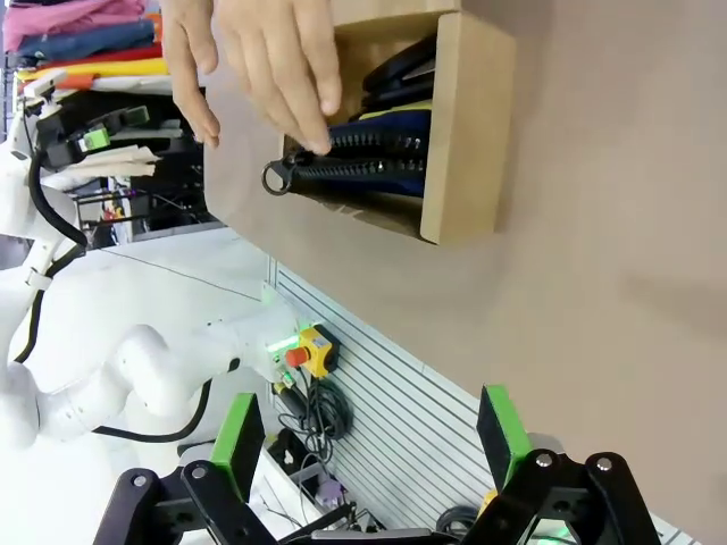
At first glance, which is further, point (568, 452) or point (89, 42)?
point (89, 42)

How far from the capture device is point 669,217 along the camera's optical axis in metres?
0.239

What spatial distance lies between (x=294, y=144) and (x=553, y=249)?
0.298 metres

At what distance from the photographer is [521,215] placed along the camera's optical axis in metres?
0.339

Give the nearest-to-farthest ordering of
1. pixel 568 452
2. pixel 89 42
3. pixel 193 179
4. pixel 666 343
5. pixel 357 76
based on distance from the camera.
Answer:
pixel 666 343 → pixel 568 452 → pixel 357 76 → pixel 89 42 → pixel 193 179

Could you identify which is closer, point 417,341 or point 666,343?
point 666,343

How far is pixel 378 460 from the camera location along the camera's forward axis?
2.701 feet

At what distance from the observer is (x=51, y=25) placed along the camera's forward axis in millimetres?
1125

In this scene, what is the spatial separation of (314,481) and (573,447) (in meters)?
1.225

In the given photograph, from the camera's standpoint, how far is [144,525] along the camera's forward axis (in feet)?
0.255

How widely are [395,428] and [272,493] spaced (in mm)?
596

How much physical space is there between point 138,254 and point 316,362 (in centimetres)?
132.7

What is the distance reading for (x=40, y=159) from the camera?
0.436 meters

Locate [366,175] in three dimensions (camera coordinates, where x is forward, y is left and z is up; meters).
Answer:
(0.329, -0.002, 0.086)

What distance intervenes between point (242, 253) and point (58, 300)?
3.065 feet

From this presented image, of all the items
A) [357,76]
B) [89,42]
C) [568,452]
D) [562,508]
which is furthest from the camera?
[89,42]

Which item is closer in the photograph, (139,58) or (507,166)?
(507,166)

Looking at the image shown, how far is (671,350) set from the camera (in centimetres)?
25.3

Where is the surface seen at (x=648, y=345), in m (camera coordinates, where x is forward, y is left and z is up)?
(0.269, -0.225, -0.052)

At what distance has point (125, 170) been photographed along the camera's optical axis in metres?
1.594

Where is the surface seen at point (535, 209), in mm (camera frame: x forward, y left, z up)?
(327, -146, 60)

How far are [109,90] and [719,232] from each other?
185.9cm

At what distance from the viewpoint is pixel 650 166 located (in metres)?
0.242
